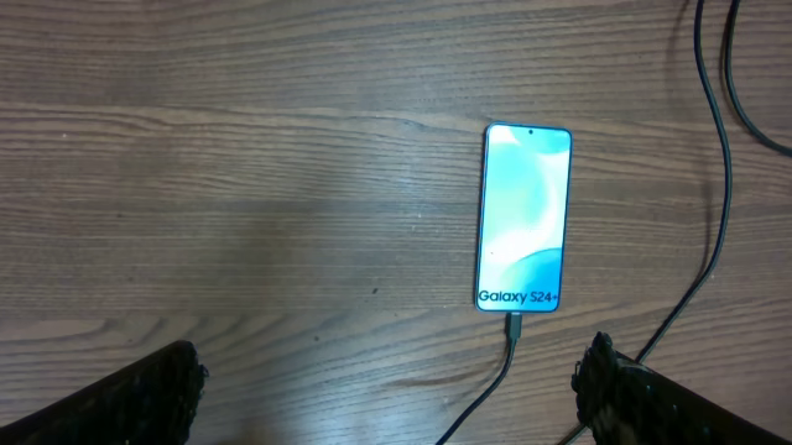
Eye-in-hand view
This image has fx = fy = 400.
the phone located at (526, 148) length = 15.7 cm
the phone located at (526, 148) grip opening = 7.4 cm
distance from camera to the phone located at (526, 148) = 33.4 cm
